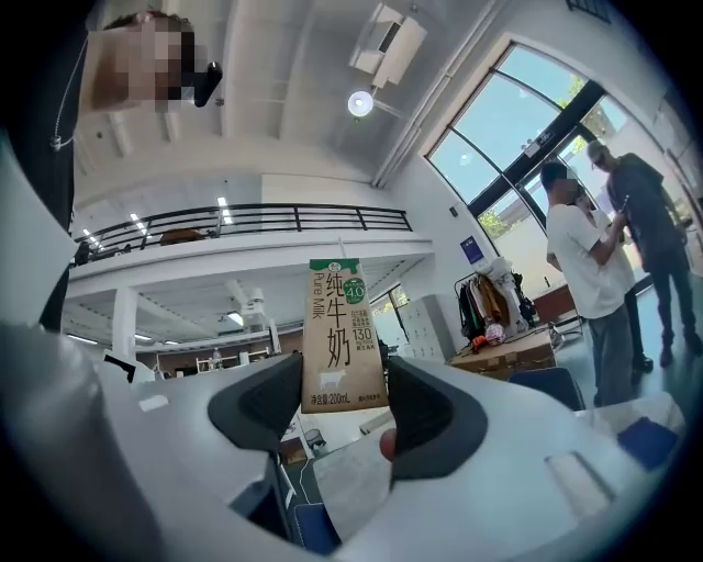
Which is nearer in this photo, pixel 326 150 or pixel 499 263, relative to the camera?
pixel 499 263

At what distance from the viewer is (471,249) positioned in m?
2.488

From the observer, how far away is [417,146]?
2973 mm

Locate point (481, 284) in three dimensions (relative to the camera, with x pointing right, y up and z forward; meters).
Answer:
(1.884, -0.151, 2.056)

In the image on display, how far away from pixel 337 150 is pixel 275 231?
113.87 inches

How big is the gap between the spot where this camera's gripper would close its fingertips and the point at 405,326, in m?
3.905

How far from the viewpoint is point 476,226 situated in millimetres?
2381

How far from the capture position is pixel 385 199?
3.797 m

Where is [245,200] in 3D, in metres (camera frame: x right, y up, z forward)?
(-2.450, 1.718, 3.302)

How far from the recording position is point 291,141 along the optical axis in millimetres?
3135

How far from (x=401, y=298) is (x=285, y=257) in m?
3.491

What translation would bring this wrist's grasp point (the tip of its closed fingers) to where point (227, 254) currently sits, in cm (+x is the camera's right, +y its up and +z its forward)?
(-147.5, 29.7, 162.6)

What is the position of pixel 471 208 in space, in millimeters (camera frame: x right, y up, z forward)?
(2183, 1207, 2527)

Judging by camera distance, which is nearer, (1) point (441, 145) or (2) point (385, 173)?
(1) point (441, 145)

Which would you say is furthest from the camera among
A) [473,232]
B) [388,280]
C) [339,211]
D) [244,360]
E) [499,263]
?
[388,280]

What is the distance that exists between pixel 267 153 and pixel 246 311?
3304 millimetres

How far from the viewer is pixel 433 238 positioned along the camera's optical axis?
10.387 ft

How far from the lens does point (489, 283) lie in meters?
2.080

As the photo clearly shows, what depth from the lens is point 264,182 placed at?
2785mm

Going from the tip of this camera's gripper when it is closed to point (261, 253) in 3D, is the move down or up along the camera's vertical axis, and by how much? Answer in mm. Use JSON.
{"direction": "up", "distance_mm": 316}

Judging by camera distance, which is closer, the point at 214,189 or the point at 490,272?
the point at 490,272

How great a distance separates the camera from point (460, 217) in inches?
101.39

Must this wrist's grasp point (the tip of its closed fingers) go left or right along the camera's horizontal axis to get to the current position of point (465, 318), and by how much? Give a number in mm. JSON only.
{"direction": "right", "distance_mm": 1901}

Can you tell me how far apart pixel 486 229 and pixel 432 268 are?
128.3 centimetres

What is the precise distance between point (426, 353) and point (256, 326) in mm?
3161

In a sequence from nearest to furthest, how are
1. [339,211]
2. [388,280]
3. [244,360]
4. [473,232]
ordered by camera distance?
1. [244,360]
2. [473,232]
3. [339,211]
4. [388,280]

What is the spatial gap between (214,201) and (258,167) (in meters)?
1.354
